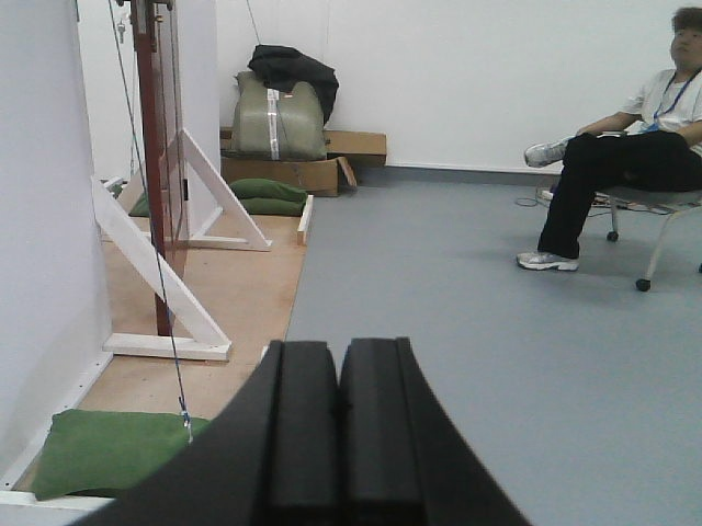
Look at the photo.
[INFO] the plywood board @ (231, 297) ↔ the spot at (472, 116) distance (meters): 2.51
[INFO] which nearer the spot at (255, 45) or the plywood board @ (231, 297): plywood board @ (231, 297)
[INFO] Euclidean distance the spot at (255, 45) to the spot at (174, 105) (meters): 1.96
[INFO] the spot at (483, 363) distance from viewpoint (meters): 1.85
